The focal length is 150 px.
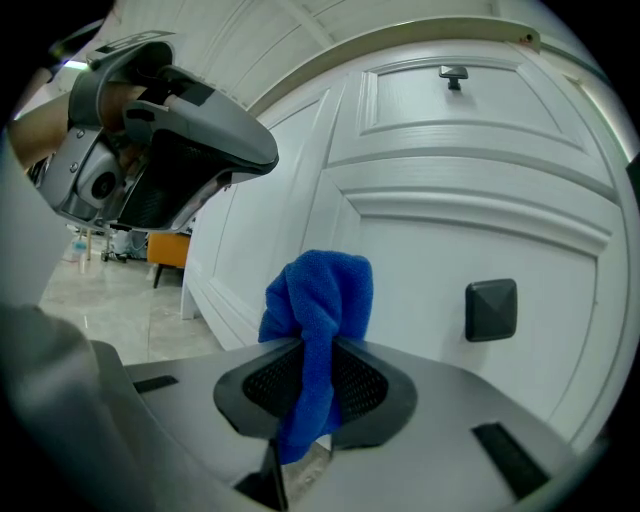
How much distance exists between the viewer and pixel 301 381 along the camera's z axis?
3.62 inches

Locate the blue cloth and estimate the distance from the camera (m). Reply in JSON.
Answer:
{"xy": [317, 321], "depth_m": 0.096}

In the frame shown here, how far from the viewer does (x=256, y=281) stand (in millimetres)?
185

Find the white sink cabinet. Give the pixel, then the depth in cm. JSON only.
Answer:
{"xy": [421, 241], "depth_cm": 8.7}

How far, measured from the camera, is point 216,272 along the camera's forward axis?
0.283 m

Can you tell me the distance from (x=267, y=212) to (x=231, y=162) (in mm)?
111

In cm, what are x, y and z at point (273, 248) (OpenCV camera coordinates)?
(-5.4, -1.6, 17.2)

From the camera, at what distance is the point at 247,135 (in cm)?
7.3

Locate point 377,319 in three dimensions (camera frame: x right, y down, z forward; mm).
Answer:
(40, 39, 96)

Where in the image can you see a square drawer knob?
(491,309)

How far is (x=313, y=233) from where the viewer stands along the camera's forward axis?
0.441 ft

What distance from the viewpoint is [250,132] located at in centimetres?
7.4

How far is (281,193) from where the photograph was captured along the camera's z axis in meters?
0.184

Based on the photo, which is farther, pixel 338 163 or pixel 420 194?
pixel 338 163

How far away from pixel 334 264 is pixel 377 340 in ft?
0.200

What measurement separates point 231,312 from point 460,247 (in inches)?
11.01

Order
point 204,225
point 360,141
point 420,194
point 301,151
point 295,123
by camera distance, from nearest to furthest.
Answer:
point 420,194
point 360,141
point 301,151
point 295,123
point 204,225

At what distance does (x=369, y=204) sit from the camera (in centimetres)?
10.8

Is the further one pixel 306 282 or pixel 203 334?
pixel 203 334

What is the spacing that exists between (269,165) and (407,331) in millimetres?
149
